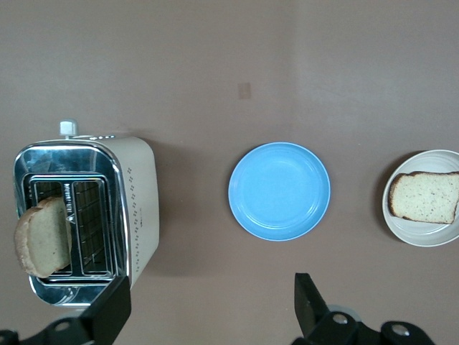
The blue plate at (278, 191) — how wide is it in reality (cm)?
20.1 cm
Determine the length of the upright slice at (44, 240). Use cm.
9.7 cm
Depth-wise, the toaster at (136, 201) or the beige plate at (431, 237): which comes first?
the toaster
